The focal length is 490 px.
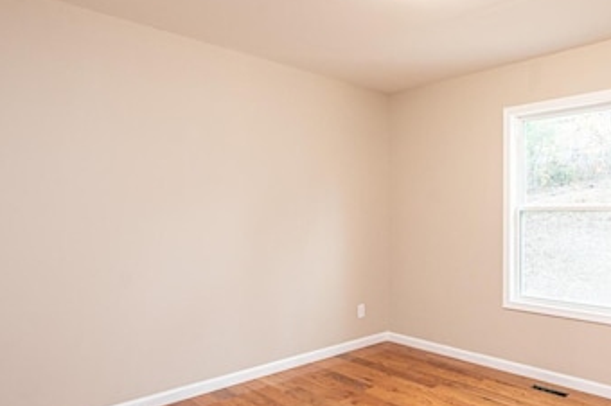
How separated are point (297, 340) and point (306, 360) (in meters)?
0.20

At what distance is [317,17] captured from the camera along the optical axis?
308 cm

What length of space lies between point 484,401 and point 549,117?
7.02ft

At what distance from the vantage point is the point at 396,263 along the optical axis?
4.75m

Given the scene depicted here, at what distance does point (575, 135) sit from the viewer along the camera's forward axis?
3401mm

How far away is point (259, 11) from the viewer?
3045mm

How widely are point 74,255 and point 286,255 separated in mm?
1528

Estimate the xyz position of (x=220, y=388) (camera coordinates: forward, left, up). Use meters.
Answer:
(3.65, 0.58, -1.33)

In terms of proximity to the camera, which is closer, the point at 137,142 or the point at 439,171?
the point at 137,142

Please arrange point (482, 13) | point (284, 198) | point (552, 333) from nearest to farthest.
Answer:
point (482, 13) < point (552, 333) < point (284, 198)

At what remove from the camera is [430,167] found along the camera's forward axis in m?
4.40

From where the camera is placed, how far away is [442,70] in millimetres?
4022

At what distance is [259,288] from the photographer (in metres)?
3.91

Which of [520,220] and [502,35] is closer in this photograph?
[502,35]

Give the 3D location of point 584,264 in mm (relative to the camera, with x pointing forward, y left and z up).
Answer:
(3331, -2053, -455)

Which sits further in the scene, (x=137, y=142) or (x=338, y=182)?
(x=338, y=182)

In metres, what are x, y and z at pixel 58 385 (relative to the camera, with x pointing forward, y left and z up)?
(3.06, 1.38, -1.05)

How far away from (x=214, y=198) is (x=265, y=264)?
0.67m

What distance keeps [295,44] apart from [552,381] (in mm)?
3096

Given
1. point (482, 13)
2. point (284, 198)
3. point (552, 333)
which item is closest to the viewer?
point (482, 13)

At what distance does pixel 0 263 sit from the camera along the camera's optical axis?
2911 millimetres

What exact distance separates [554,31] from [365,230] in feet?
7.80

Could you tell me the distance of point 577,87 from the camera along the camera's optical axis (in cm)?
328
